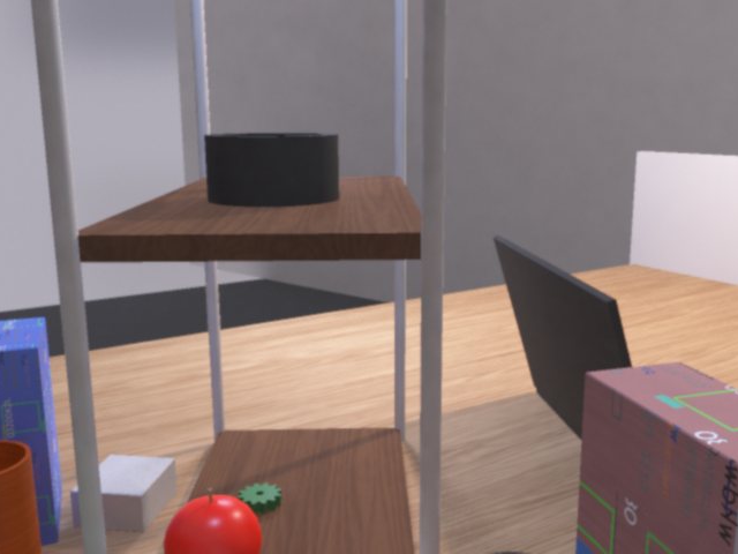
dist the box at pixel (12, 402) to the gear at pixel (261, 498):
8.6 inches
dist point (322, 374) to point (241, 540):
20.5 inches
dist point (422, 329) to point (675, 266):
56.4 inches
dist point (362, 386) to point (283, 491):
12.6 inches
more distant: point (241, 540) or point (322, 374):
point (322, 374)
